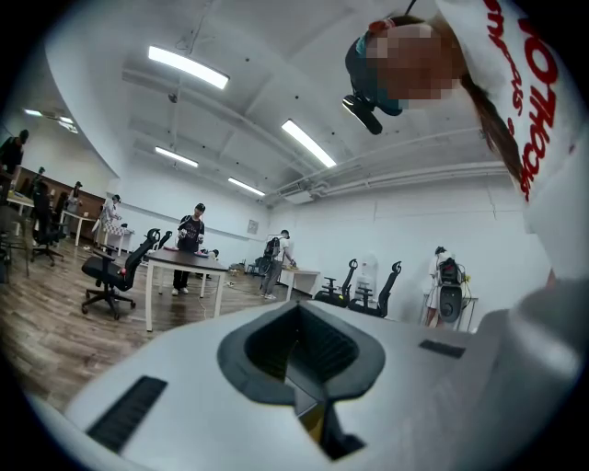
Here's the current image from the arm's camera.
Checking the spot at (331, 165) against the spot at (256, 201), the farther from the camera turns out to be the spot at (256, 201).
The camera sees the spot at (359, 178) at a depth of 10.8 feet.
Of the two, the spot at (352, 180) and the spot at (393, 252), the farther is the spot at (352, 180).
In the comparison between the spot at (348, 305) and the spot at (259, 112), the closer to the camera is the spot at (348, 305).
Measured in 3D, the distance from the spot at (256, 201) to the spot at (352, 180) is 12.5 feet.
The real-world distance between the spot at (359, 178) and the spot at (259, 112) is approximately 9.2 feet.
